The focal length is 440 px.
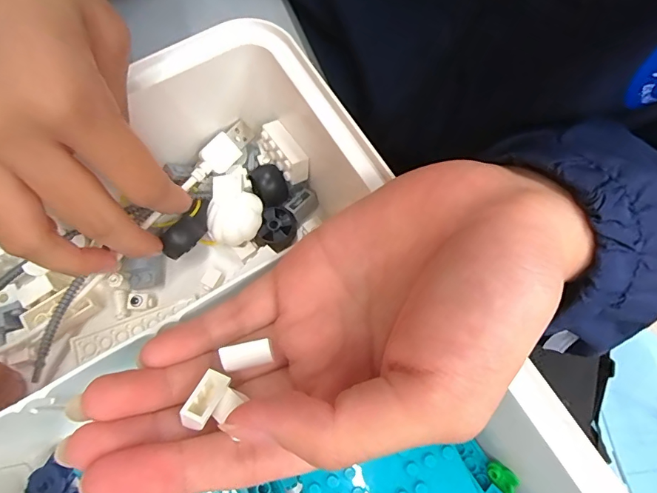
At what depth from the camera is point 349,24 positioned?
27.0 centimetres

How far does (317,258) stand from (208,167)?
10.5 cm

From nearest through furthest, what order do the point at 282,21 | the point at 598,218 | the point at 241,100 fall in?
the point at 598,218 < the point at 241,100 < the point at 282,21

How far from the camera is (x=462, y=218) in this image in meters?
0.129

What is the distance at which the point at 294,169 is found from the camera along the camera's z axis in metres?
0.222

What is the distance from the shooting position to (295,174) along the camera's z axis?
22.4 cm

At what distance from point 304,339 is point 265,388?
2.1cm

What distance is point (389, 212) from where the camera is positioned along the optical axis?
14.3cm

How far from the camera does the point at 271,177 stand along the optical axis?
23.2cm

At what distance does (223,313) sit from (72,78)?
8.8 centimetres

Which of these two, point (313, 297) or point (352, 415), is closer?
point (352, 415)

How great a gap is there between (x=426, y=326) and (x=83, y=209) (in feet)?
0.425

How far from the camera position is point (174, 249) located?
0.219 m

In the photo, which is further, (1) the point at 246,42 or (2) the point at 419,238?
(1) the point at 246,42

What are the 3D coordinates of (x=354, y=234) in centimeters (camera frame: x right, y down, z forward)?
(0.9, -0.4, 14.7)

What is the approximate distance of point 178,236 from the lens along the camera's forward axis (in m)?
0.220

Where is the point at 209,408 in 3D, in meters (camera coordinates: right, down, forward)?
(-0.035, 0.048, 0.131)

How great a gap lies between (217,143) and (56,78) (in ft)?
0.327

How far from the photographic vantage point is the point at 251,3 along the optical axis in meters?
0.301

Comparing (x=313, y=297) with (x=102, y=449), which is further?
(x=313, y=297)

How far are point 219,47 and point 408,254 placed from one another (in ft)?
0.426

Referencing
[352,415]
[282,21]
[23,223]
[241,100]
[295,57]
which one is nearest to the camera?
[352,415]

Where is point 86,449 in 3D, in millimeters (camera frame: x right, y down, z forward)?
(-65, 54, 117)
